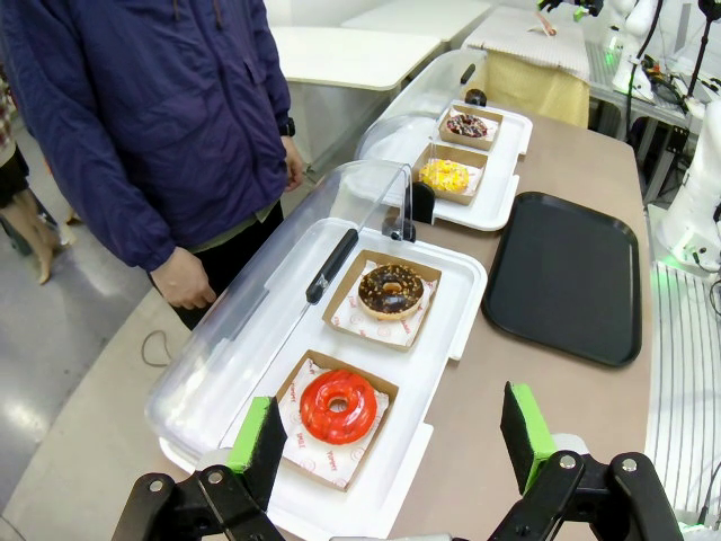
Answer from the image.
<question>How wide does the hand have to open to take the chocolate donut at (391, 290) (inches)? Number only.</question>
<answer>4</answer>
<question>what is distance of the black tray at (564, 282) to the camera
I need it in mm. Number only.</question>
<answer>612</answer>
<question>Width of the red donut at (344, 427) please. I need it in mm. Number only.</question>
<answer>88</answer>
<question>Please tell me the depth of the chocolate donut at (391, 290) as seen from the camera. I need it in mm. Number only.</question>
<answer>583</answer>
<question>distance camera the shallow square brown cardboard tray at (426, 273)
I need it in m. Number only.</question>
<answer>0.61</answer>
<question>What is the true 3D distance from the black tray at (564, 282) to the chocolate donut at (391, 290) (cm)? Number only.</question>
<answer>29</answer>
